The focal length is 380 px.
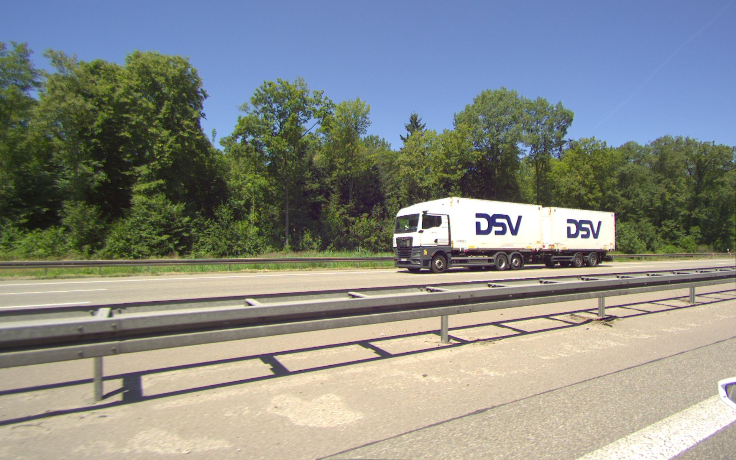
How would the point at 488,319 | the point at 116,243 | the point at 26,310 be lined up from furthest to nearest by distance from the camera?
the point at 116,243, the point at 26,310, the point at 488,319

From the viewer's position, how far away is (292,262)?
24.9 m

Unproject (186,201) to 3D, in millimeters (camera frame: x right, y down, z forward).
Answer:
(-18262, -2977, 37293)

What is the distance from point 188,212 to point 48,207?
43.2 ft

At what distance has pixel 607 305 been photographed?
8119 mm

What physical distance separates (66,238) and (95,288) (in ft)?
89.0

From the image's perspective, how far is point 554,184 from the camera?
2746 inches

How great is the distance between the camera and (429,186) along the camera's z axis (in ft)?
225

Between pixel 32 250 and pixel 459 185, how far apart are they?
189 ft

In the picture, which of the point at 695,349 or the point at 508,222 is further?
the point at 508,222

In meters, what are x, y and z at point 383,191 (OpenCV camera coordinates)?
(1.89, -6.12, 58.26)

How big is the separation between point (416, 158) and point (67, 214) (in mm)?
40980

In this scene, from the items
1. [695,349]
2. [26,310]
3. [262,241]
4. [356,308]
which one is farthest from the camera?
[262,241]

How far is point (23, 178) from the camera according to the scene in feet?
107

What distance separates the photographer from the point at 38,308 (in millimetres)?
7468

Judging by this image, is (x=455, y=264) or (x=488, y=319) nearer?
(x=488, y=319)

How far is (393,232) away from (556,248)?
2340 centimetres

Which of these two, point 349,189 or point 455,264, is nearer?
point 455,264

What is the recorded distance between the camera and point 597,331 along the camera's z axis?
19.2 feet

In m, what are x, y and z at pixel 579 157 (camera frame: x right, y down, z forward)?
(41.22, -14.32, 74.54)

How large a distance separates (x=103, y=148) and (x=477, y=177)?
53.3 metres

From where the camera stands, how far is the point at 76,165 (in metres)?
32.0

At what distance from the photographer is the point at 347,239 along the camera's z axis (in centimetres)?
4471
